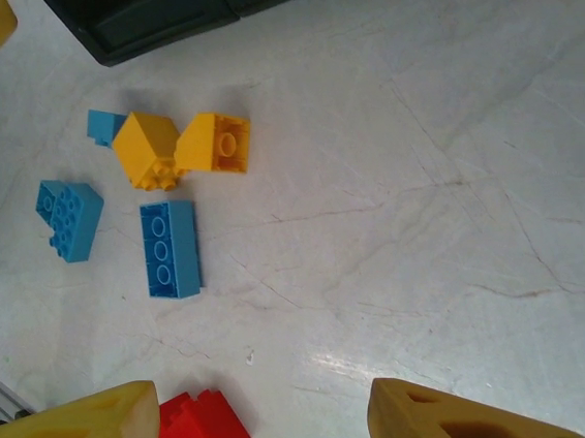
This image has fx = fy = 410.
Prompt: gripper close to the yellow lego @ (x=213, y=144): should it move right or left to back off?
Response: Right.

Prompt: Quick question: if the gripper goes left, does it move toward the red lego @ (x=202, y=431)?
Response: Yes.

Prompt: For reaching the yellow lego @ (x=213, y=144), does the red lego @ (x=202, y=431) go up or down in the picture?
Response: Up.

